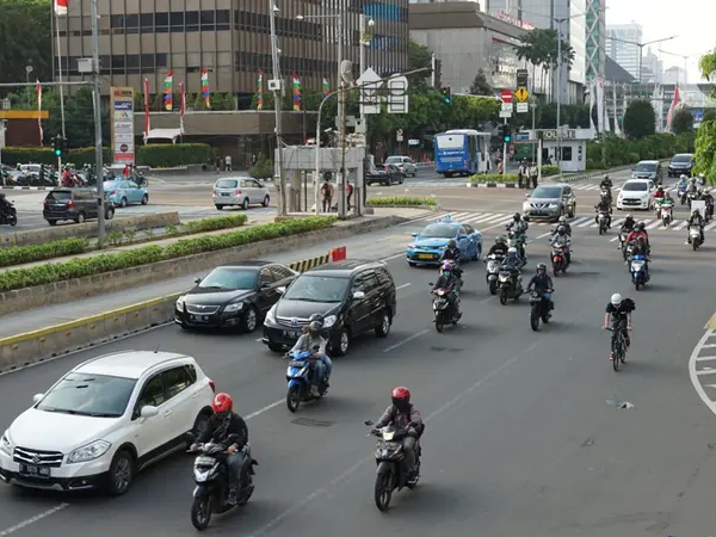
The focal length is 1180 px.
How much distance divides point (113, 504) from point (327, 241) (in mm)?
32624

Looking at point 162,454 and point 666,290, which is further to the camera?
point 666,290

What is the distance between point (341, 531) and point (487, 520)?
1.66m

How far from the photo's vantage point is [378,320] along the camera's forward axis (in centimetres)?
2483

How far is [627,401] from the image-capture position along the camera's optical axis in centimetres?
1925

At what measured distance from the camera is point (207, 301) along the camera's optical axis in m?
25.5

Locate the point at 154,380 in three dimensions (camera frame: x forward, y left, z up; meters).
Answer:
(15.07, 2.61, -1.43)

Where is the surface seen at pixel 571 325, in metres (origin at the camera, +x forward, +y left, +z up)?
(26.82, -4.80, -1.28)

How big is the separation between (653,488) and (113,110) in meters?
32.0

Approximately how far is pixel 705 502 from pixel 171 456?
22.2 feet

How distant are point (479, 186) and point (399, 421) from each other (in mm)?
66184

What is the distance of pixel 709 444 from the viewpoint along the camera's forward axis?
16.6m

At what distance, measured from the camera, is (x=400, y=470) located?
535 inches

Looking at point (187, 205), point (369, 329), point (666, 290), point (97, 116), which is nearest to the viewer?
point (369, 329)

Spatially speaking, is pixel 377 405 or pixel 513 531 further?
pixel 377 405

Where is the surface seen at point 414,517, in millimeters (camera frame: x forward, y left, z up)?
(13205, -632, -2778)

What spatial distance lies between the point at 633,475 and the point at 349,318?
9295mm

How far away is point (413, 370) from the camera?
2171 cm

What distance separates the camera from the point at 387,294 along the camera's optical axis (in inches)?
999

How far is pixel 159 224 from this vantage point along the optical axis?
5096cm

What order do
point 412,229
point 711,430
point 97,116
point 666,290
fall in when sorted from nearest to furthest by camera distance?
point 711,430, point 666,290, point 97,116, point 412,229

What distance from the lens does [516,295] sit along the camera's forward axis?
98.3 ft
